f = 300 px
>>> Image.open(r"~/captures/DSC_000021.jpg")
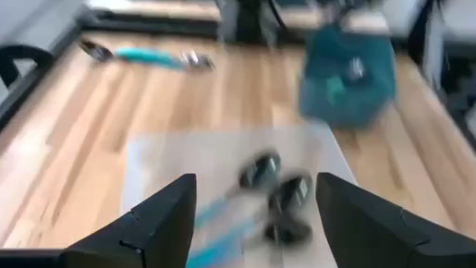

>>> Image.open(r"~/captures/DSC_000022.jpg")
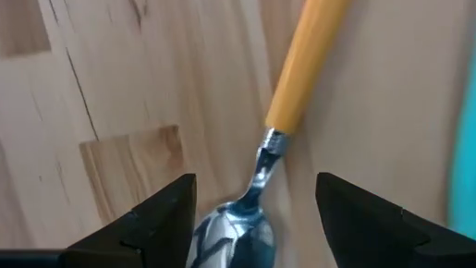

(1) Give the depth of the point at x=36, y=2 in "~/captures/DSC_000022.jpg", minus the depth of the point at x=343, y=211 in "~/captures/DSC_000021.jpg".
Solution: 2.8 centimetres
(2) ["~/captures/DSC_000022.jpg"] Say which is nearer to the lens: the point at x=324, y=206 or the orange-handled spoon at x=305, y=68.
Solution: The point at x=324, y=206
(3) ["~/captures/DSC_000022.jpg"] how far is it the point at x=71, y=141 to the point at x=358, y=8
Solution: About 13.5 centimetres
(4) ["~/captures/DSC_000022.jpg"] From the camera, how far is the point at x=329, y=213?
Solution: About 9.6 centimetres
